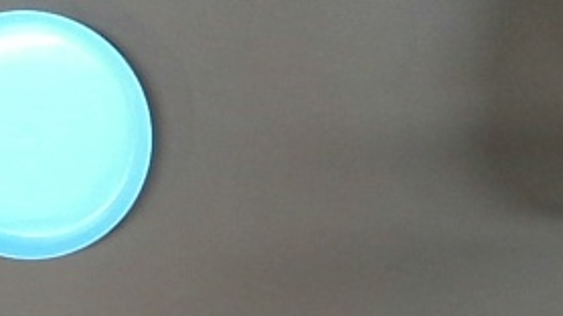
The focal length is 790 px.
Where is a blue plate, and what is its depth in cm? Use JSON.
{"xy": [29, 124], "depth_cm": 59.6}
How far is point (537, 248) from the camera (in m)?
0.615
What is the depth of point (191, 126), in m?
0.599
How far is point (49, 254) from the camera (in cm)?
60.0
